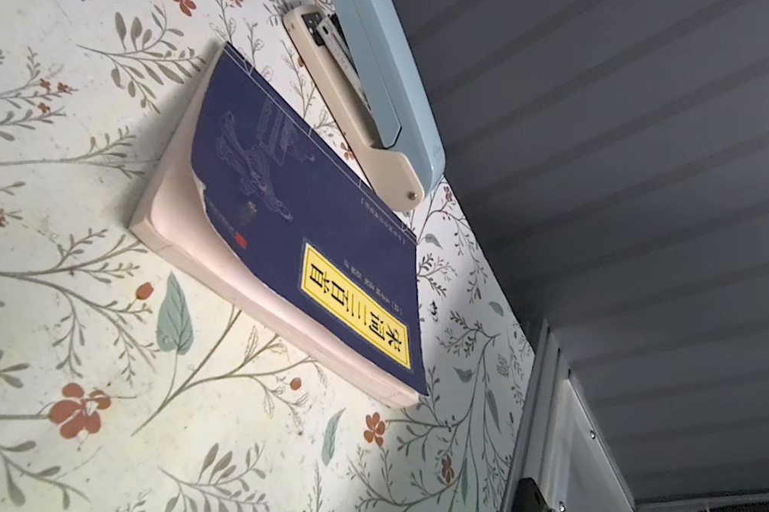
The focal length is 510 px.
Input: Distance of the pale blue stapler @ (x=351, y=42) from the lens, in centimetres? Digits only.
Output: 33.8
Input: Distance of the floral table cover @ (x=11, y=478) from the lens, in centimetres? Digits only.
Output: 15.6
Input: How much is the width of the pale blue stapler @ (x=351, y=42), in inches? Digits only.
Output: 2.5
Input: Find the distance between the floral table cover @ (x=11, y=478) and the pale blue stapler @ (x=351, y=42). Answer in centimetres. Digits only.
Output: 28.3
